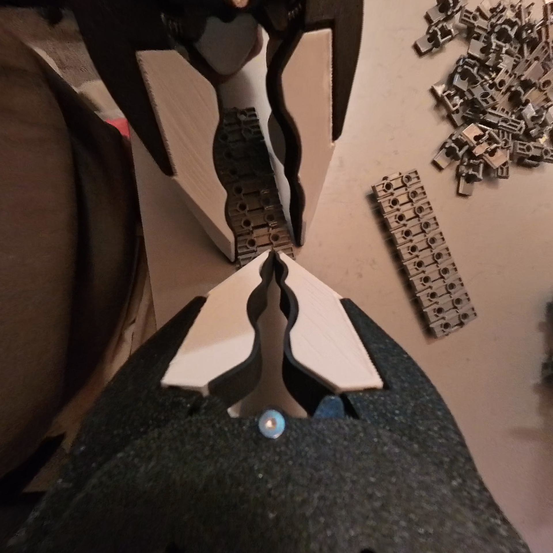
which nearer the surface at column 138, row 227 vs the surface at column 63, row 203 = the surface at column 63, row 203
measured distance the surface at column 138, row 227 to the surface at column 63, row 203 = 6.3 cm
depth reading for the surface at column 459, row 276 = 17.0 cm
